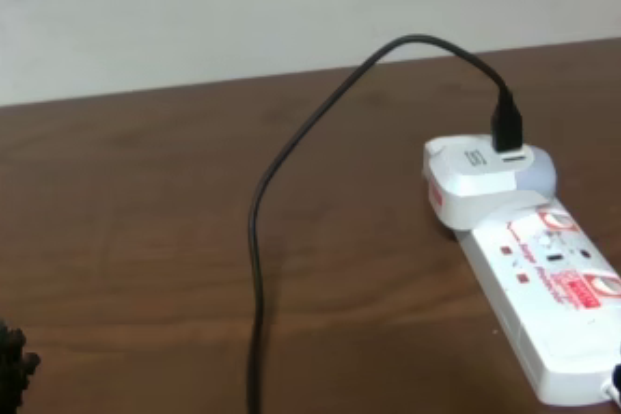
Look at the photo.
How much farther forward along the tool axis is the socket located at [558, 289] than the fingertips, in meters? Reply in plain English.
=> In the gripper's forward direction, the gap from the tips to the socket located at [558, 289] measures 0.168 m.
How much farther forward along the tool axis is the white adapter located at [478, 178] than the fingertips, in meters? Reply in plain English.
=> In the gripper's forward direction, the gap from the tips to the white adapter located at [478, 178] measures 0.228 m.
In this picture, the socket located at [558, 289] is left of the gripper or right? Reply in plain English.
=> In this image, the socket located at [558, 289] sits on the gripper's right.
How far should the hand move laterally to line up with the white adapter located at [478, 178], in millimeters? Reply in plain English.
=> The TCP must translate sideways to align with the white adapter located at [478, 178], by 94 mm right.
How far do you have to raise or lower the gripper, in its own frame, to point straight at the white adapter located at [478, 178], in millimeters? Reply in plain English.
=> The up/down offset of the white adapter located at [478, 178] from the tool axis, in the gripper frame, is 82 mm down.
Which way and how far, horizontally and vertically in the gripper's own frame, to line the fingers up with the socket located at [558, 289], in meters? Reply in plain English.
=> In the gripper's own frame, pointing the fingers straight at the socket located at [558, 289] calls for a shift of 0.122 m right and 0.113 m down.
